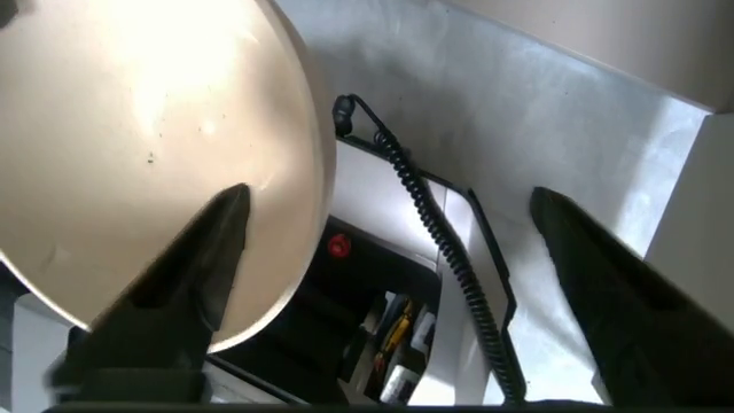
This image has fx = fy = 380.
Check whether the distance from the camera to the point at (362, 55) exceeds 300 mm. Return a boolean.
true

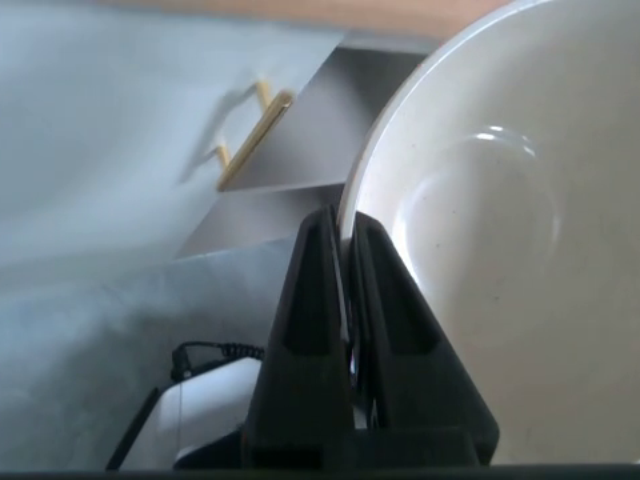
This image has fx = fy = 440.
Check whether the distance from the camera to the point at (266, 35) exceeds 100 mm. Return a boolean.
true

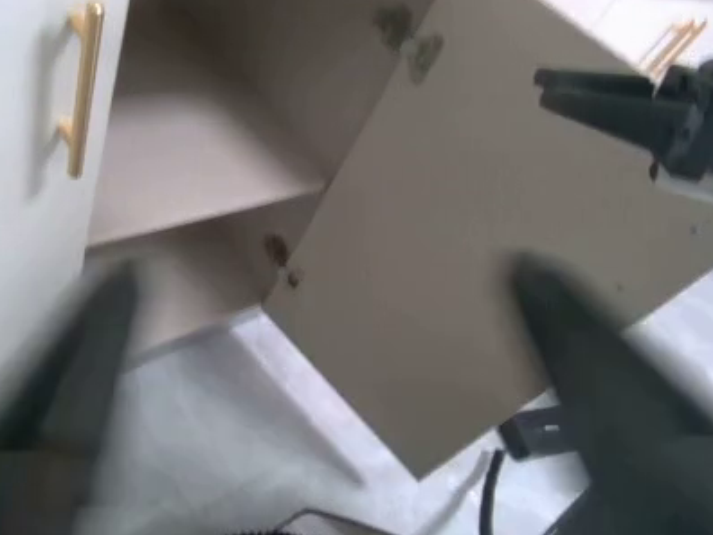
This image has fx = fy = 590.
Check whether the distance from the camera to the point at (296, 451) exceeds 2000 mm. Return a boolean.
false

